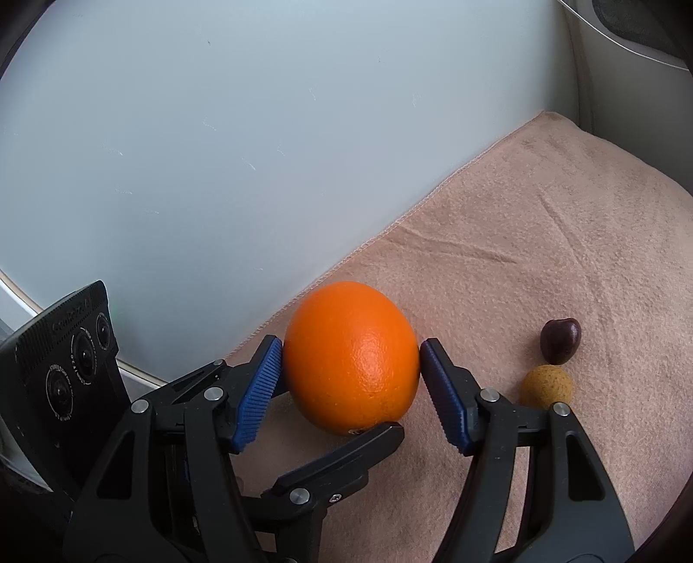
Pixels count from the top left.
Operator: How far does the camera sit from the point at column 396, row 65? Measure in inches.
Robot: 4.9
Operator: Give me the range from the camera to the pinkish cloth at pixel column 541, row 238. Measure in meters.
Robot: 0.138
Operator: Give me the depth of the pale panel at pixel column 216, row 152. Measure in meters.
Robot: 0.114
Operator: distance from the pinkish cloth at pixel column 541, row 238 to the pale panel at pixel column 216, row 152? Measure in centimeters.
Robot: 19.7
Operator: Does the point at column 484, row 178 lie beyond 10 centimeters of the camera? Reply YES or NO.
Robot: YES.
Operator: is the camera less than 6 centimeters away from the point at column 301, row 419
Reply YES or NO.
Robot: NO.
